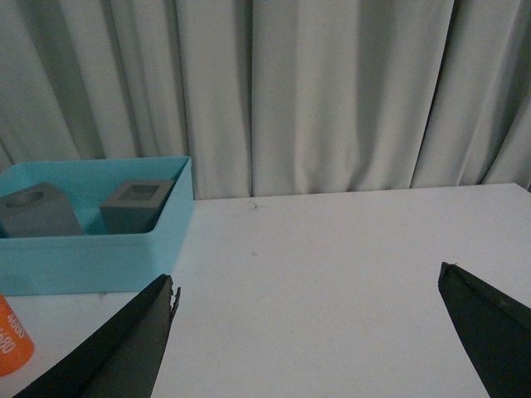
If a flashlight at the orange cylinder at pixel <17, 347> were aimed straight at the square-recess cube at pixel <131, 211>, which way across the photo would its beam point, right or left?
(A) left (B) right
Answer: (B) right
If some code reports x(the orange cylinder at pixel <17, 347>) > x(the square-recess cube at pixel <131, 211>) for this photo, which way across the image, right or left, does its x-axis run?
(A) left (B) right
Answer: (A) left
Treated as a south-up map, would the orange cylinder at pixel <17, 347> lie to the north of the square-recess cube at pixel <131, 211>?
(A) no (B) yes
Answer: (B) yes
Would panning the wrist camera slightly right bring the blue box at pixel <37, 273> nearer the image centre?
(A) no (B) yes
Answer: (A) no
